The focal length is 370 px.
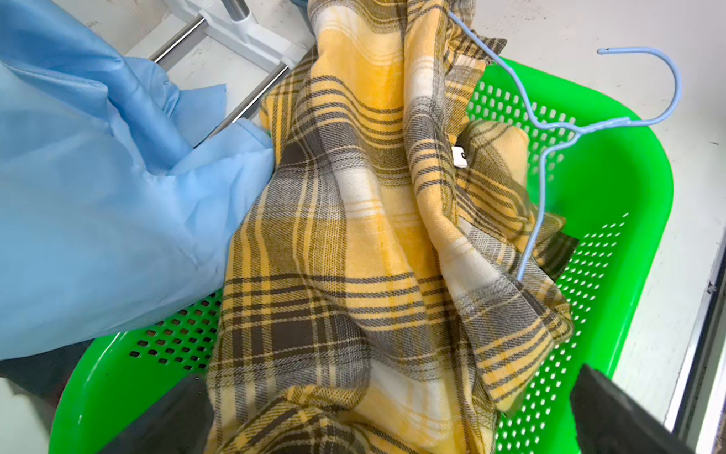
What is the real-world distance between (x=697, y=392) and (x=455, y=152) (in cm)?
23.3

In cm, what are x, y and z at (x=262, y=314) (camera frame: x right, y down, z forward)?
(-5.7, 4.6, 23.1)

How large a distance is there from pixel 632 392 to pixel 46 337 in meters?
0.345

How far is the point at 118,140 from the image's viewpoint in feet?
0.847

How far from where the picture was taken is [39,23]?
0.666ft

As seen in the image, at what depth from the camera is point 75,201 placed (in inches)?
7.60

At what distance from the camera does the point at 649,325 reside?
10.86 inches

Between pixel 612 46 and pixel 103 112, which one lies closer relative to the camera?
pixel 103 112

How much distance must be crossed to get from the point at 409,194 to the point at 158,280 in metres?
0.144

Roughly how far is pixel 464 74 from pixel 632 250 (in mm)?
150

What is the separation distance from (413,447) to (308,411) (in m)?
0.058

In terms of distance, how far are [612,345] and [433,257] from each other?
0.334 feet

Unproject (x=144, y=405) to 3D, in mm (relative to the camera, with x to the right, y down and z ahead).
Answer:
(-145, 109, 279)

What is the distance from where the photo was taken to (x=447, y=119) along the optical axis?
0.826 feet

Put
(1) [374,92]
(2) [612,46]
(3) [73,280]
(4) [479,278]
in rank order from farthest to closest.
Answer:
(2) [612,46], (1) [374,92], (4) [479,278], (3) [73,280]

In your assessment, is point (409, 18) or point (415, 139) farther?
point (409, 18)

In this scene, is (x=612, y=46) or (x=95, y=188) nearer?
(x=95, y=188)

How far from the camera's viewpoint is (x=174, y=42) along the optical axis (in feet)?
1.494

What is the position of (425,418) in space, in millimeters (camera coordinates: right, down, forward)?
(34, 91, 203)

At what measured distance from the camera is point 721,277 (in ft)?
0.913

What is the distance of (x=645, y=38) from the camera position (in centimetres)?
35.8

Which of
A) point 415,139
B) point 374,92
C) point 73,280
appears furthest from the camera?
point 374,92

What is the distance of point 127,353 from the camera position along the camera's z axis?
26.5cm
